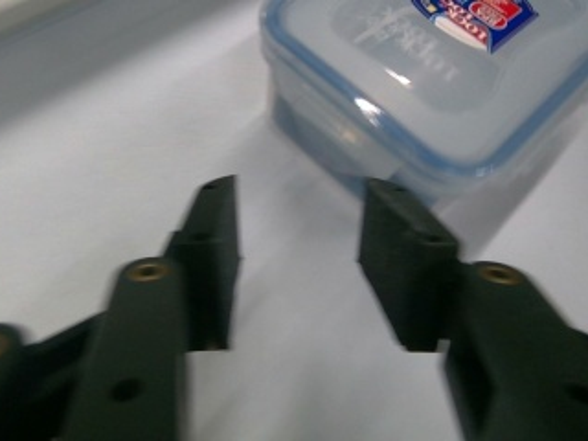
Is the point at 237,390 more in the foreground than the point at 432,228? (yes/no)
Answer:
no
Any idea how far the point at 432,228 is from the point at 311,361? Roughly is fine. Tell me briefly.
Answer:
It comes to 3 inches.
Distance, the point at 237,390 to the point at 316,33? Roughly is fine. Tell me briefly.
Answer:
They're about 4 inches apart.
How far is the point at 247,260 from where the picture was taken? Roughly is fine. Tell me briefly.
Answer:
6 inches from the camera.
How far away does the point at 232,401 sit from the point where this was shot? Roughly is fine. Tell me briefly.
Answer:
The depth is 5 inches.
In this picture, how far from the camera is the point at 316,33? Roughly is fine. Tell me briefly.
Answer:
It's roughly 5 inches from the lens.
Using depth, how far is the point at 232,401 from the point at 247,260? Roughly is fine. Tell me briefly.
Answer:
Close to 2 inches.
